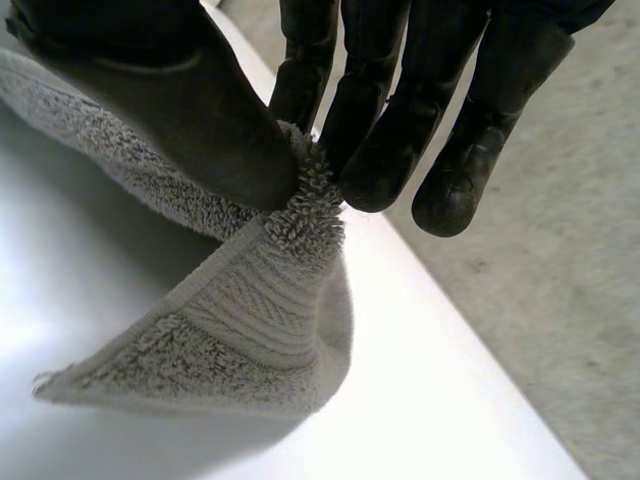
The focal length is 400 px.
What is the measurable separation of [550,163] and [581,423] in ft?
1.244

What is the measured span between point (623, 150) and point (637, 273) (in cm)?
16.6

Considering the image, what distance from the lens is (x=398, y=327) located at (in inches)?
19.15

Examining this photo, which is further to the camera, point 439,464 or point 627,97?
point 627,97

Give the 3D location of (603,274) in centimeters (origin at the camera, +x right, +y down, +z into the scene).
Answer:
(39.3, 4.8, 55.4)

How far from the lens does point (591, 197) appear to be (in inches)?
21.89

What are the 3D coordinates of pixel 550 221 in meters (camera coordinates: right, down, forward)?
(0.337, -0.027, 0.584)

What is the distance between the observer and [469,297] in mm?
652

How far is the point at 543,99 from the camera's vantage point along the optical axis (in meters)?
0.578

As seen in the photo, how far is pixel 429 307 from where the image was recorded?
0.591 m

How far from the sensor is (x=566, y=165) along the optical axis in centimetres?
56.9

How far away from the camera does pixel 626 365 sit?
54.7 centimetres

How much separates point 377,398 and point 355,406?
3.5cm

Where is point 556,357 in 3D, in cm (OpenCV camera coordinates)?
(35.0, 17.3, 59.0)

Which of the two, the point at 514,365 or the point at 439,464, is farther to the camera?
the point at 514,365

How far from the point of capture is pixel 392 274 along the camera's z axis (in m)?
0.580

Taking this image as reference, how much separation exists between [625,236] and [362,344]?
1.332 feet

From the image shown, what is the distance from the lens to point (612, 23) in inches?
20.88

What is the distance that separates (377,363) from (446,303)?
0.288 m

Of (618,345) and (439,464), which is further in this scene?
(618,345)

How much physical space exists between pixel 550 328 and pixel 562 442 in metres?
0.170
